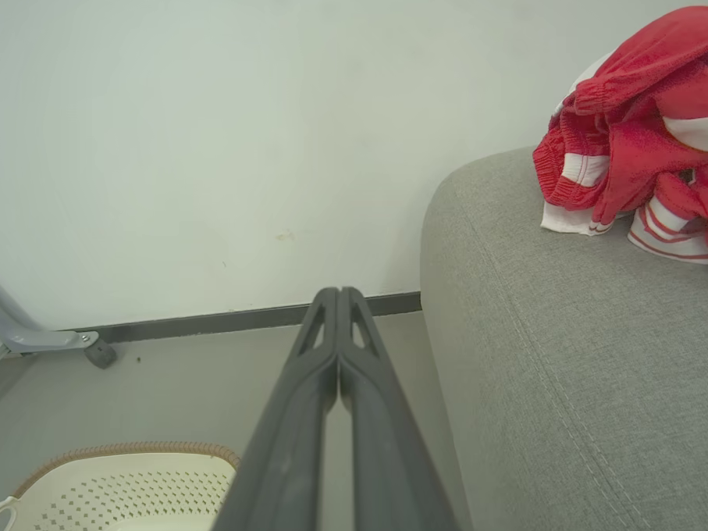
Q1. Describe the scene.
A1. A gripper points into a room with a plain white wall, a dark baseboard and a grey floor. Red and white clothing lies on a grey upholstered piece of furniture on the right. A cream basket with a brown rim is at the lower left, and a caster wheel is visible near the wall.

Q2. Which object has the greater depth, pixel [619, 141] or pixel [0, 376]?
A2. The farther one is pixel [0, 376].

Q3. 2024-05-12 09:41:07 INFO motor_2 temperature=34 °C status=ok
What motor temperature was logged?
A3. The logged motor temperature was 34 °C.

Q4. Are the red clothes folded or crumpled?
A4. Crumpled in a heap

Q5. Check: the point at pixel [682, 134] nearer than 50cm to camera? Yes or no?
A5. yes

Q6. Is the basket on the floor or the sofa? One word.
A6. Floor

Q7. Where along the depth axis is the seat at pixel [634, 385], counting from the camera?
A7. About 21.5cm from the camera.

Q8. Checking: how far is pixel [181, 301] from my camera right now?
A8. 78.1cm.

